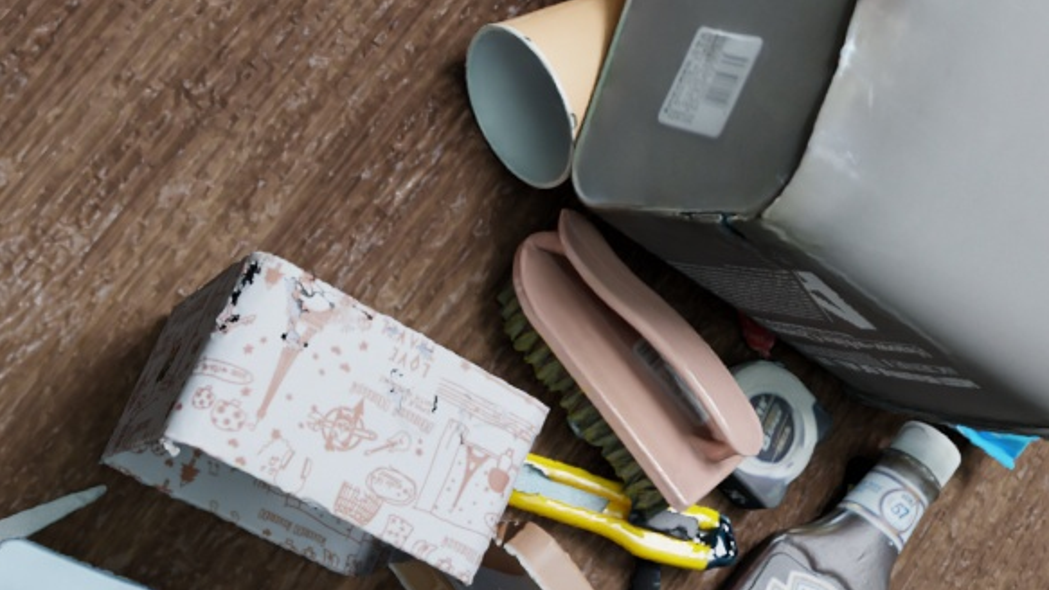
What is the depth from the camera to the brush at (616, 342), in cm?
77.1
